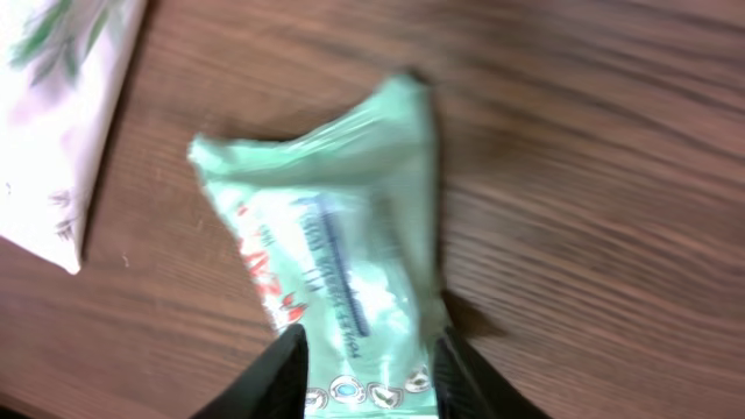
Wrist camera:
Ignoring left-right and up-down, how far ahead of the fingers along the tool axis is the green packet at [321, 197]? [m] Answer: 0.035 m.
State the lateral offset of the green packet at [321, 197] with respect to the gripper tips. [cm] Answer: Roughly 1.5 cm to the left.
